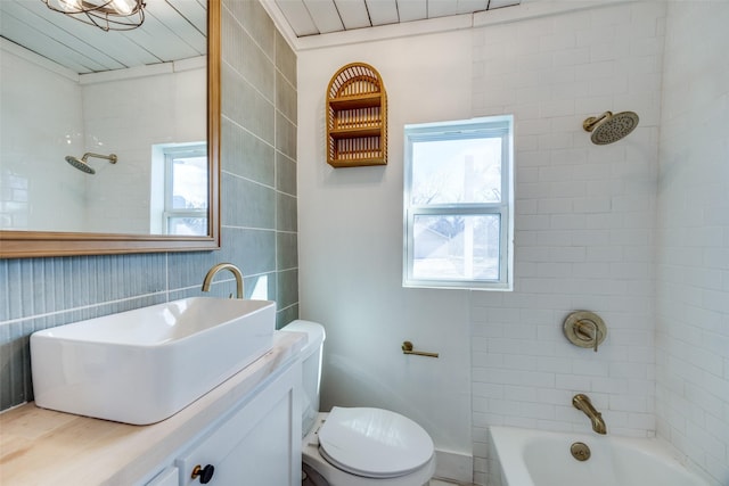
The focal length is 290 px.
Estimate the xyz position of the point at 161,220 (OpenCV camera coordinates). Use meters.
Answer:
(-0.61, -0.07, 0.87)

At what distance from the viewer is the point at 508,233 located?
5.26 ft

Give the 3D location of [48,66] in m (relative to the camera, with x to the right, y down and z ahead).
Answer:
(-0.69, -0.38, 0.63)

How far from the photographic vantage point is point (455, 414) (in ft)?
5.14

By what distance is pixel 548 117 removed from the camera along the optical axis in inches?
57.8

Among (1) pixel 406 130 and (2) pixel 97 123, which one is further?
(1) pixel 406 130

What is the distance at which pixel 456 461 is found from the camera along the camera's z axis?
60.6 inches

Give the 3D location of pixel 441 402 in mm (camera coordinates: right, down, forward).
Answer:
(418, 867, 1578)

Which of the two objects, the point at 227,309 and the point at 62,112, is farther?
the point at 227,309

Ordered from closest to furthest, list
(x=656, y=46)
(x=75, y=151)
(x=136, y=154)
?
(x=75, y=151) → (x=136, y=154) → (x=656, y=46)

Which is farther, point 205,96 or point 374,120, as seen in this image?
point 374,120

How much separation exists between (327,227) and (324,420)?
1.00 metres

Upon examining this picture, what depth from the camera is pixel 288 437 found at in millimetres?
883

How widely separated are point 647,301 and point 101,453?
201 cm

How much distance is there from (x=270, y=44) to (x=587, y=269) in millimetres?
1941

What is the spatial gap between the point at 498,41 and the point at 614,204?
1.01m

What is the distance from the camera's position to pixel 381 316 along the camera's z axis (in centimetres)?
165

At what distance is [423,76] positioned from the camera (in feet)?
5.23

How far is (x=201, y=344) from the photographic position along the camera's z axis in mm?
569

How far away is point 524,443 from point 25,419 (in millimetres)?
1770

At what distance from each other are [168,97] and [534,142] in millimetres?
1592

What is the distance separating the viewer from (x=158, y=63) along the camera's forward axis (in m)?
0.87

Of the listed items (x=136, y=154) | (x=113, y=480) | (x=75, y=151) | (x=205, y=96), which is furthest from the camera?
(x=205, y=96)
